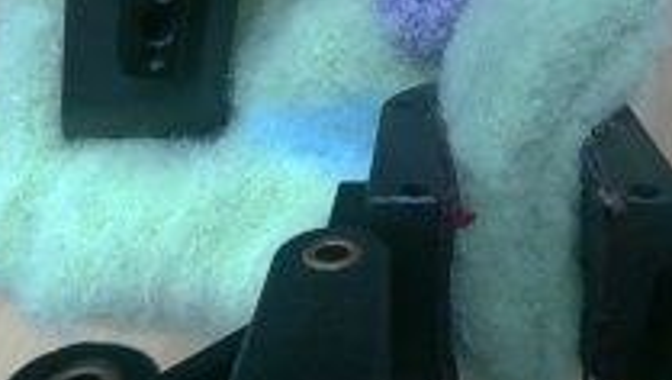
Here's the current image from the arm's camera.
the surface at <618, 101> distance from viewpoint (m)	0.088
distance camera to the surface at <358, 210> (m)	0.083
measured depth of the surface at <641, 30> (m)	0.083
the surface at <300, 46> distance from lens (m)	0.099
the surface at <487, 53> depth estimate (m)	0.087
